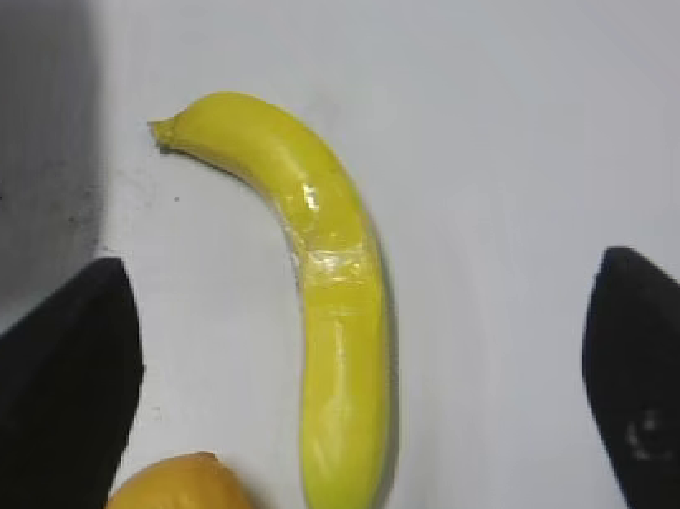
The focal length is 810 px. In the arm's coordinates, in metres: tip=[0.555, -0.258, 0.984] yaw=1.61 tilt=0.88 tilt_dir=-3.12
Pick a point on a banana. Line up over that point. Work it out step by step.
Banana: pixel (333, 316)
Spot straight below the gripper: (349, 453)
Gap right in the image ≈ -0.006 m
Gap up in the image ≈ 0.046 m
Image right, in the arm's axes = (cos(yaw), sin(yaw)) = (cos(1.61), sin(1.61)) = (-0.039, 0.999)
Image up, in the arm's axes = (-sin(yaw), cos(yaw)) = (-0.999, -0.039)
Move = gap right × image right + gap up × image up = -0.006 × (-0.039, 0.999) + 0.046 × (-0.999, -0.039) = (-0.046, -0.008) m
Goal = tip + move = (0.555, -0.258) + (-0.046, -0.008) = (0.509, -0.266) m
Distance to move = √((-0.046)² + (-0.008)²) = 0.047 m
Lined up before the move (within 0.02 m)? 0.047 ≥ 0.02, so no
